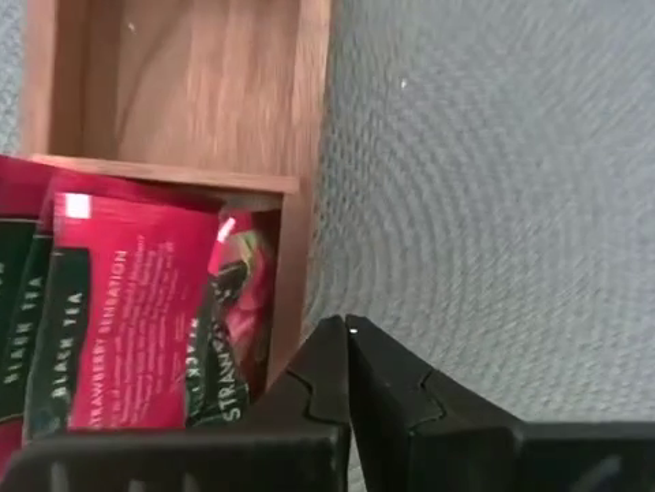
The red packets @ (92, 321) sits 3.9 inches from the camera.
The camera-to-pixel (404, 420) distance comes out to 2.5 inches.
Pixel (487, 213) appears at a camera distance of 6.7 inches.
